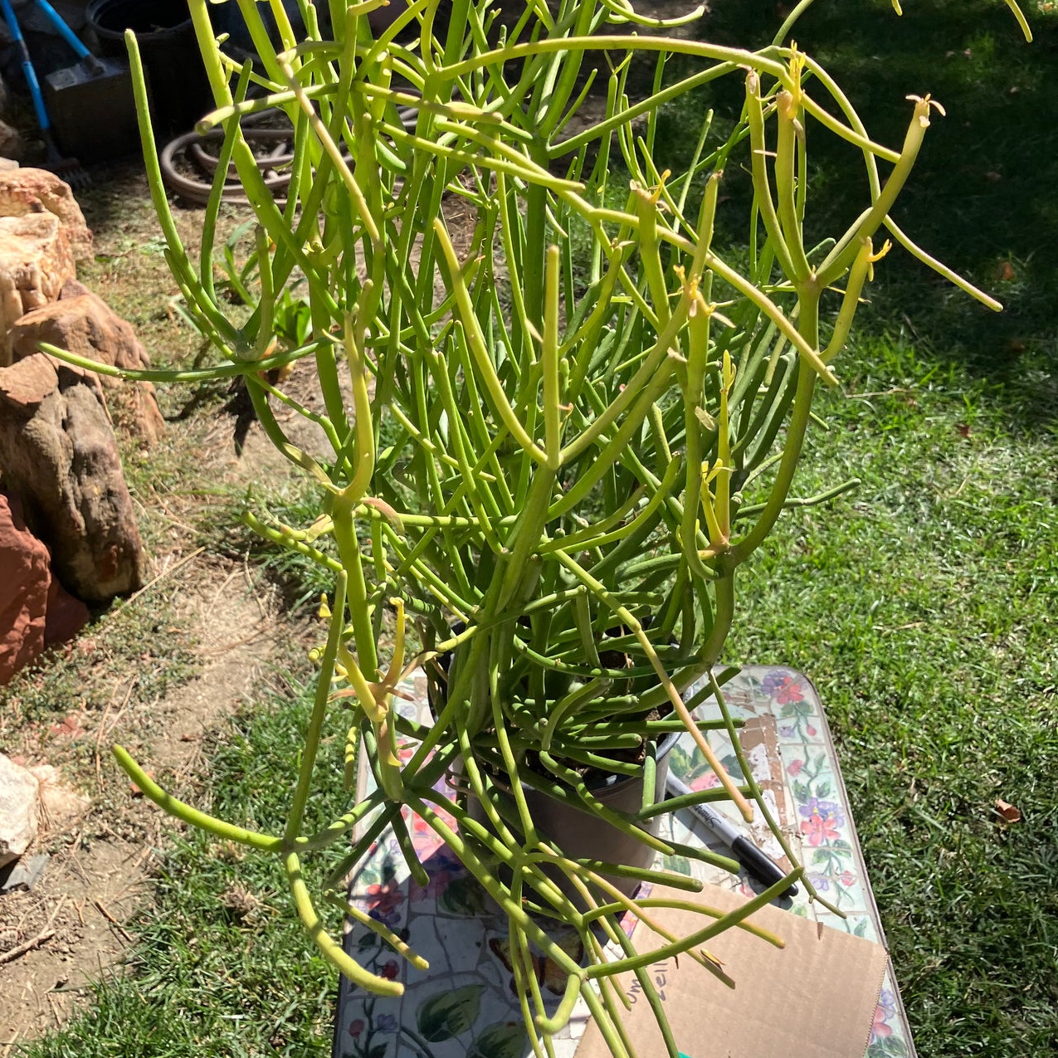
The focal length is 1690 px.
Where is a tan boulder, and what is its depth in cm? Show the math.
Position in the image: (67, 473)
Edge pixels: (26, 358), (112, 595)
Size in pixels = sqrt((112 - 26)^2 + (595 - 358)^2) = 252 px
Physical size ≈ 45.3 cm
Distance = focal length * physical size / size in pixels = 1690 * 45.3 / 252 = 303.8 cm
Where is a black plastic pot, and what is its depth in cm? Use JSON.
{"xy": [157, 48], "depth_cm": 426.6}
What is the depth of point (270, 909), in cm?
271.6
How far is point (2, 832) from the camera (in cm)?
274.2
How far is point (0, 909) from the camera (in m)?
2.76
